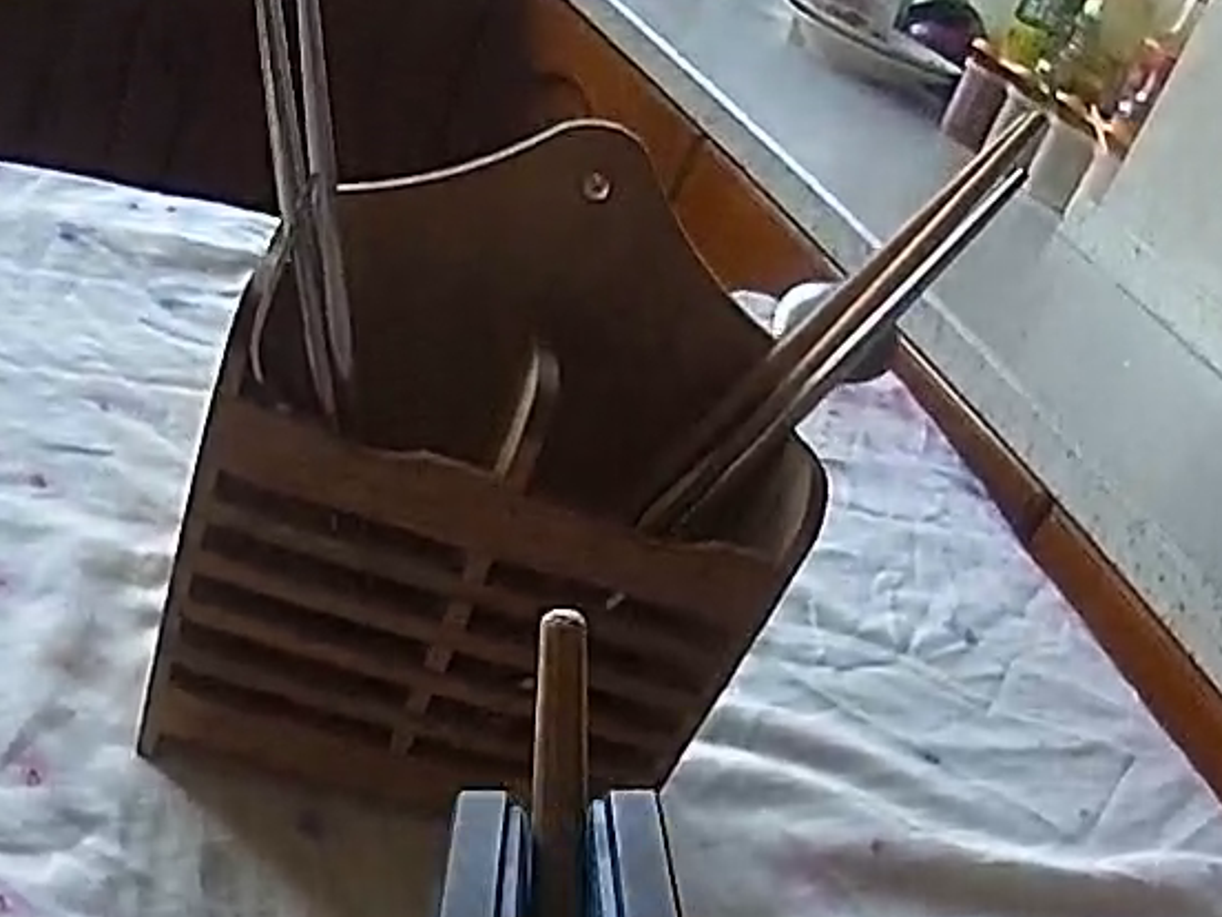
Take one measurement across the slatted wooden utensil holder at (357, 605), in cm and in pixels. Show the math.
Physical span ≈ 18.5 cm
Edge pixels: (443, 802), (585, 123)
Span in pixels = sqrt((585 - 443)^2 + (802 - 123)^2) = 694 px
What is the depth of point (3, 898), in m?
0.296
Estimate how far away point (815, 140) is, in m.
0.998
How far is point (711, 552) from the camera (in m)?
0.326
